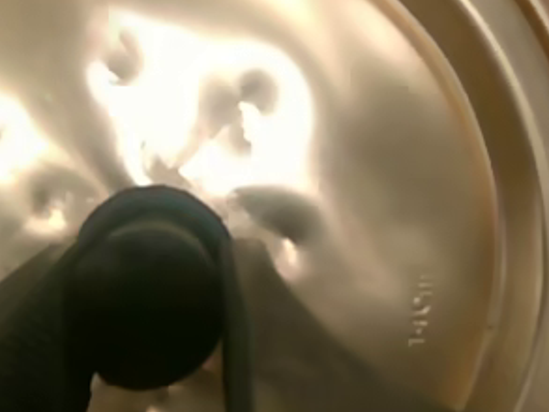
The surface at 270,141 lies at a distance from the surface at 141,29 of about 1.3 inches.
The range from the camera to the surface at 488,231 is 5.9 inches.
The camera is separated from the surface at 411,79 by 5.7 inches.
